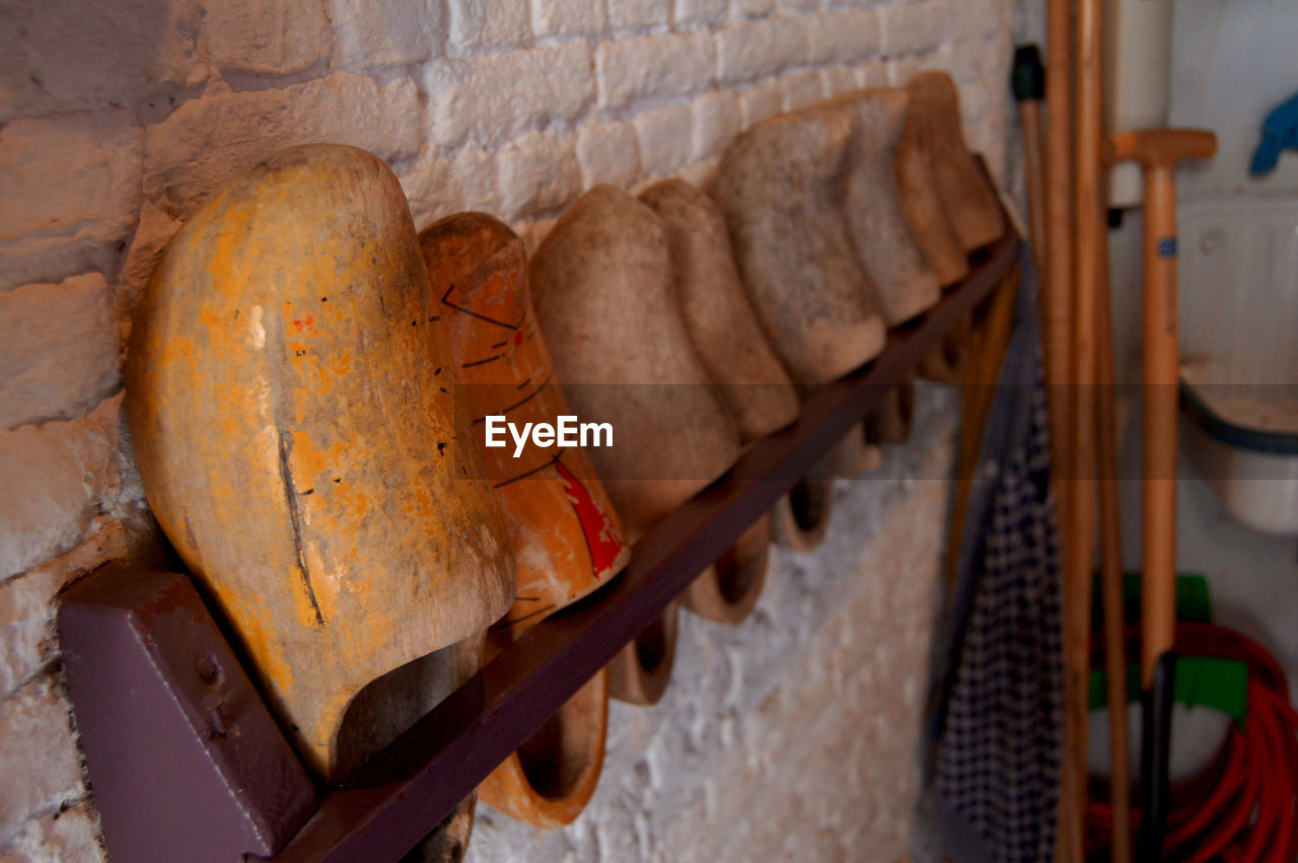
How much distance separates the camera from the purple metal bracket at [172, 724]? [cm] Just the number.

38.5

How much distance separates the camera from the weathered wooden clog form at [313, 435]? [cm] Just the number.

38.5

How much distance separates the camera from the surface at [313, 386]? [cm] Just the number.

38.3

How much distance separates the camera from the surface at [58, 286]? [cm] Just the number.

40.2

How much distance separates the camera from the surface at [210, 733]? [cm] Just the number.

38.4

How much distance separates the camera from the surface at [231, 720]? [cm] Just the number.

39.1

